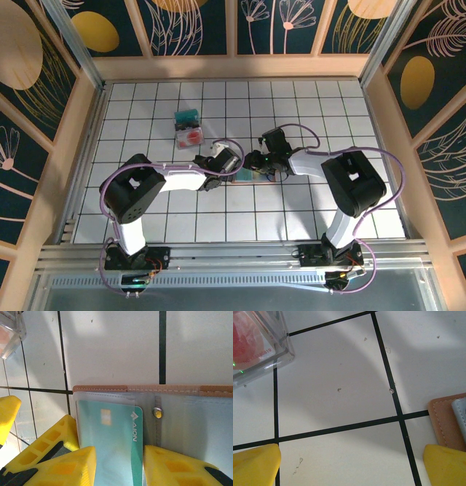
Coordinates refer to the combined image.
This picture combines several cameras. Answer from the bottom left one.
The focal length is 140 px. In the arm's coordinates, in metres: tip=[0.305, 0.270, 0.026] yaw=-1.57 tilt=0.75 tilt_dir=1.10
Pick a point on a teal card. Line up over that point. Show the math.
Teal card: pixel (109, 435)
Where the gripper would land: (124, 450)
Error right in the image ≈ -0.012 m
Error up in the image ≈ 0.008 m
Image right, in the arm's axes = (cos(yaw), sin(yaw)) = (cos(-1.57), sin(-1.57)) = (0.001, -1.000)
Image up, in the arm's axes = (-sin(yaw), cos(yaw)) = (1.000, 0.001)
Move = error right * image right + error up * image up = -0.012 * (0.001, -1.000) + 0.008 * (1.000, 0.001) = (0.008, 0.012) m
Target = tip + move = (0.305, 0.270) + (0.008, 0.012) = (0.313, 0.282) m
Distance to move = sqrt(0.008^2 + 0.012^2) = 0.014 m
Already lined up (within 0.02 m)? 0.014 < 0.02, so yes
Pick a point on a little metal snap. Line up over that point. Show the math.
Little metal snap: pixel (157, 412)
Where the gripper would land: (124, 450)
Error right in the image ≈ 0.021 m
Error up in the image ≈ 0.028 m
Image right, in the arm's axes = (cos(yaw), sin(yaw)) = (cos(-1.57), sin(-1.57)) = (0.001, -1.000)
Image up, in the arm's axes = (-sin(yaw), cos(yaw)) = (1.000, 0.001)
Move = error right * image right + error up * image up = 0.021 * (0.001, -1.000) + 0.028 * (1.000, 0.001) = (0.028, -0.021) m
Target = tip + move = (0.305, 0.270) + (0.028, -0.021) = (0.333, 0.249) m
Distance to move = sqrt(0.028^2 + (-0.021)^2) = 0.035 m
Already lined up (within 0.02 m)? 0.035 >= 0.02, so no
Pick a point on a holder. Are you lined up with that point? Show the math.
Holder: pixel (189, 420)
Where the gripper would land: (124, 450)
Error right in the image ≈ 0.038 m
Error up in the image ≈ 0.026 m
Image right, in the arm's axes = (cos(yaw), sin(yaw)) = (cos(-1.57), sin(-1.57)) = (0.001, -1.000)
Image up, in the arm's axes = (-sin(yaw), cos(yaw)) = (1.000, 0.001)
Move = error right * image right + error up * image up = 0.038 * (0.001, -1.000) + 0.026 * (1.000, 0.001) = (0.026, -0.038) m
Target = tip + move = (0.305, 0.270) + (0.026, -0.038) = (0.331, 0.232) m
Distance to move = sqrt(0.026^2 + (-0.038)^2) = 0.046 m
Lined up (within 0.02 m)? 0.046 >= 0.02, so no
